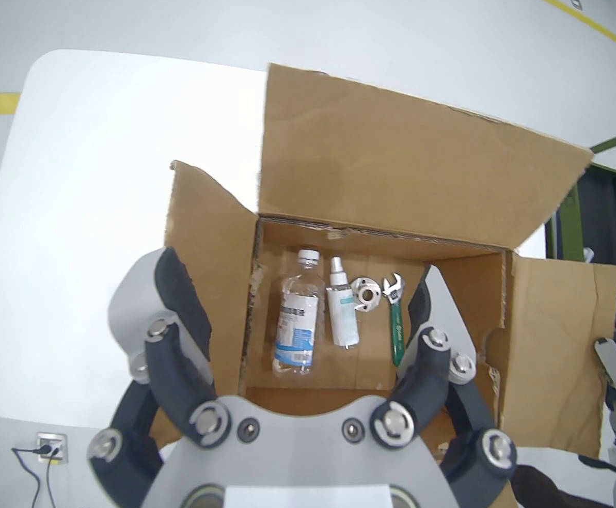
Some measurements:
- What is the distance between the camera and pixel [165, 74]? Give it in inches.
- about 15.2 inches
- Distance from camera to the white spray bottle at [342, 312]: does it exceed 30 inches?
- no
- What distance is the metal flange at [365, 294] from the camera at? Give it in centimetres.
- about 41.0 centimetres
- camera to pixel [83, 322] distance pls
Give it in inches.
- about 13.2 inches
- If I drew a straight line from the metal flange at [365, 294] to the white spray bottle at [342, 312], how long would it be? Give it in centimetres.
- about 6.5 centimetres
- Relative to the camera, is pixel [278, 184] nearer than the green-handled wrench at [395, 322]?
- yes
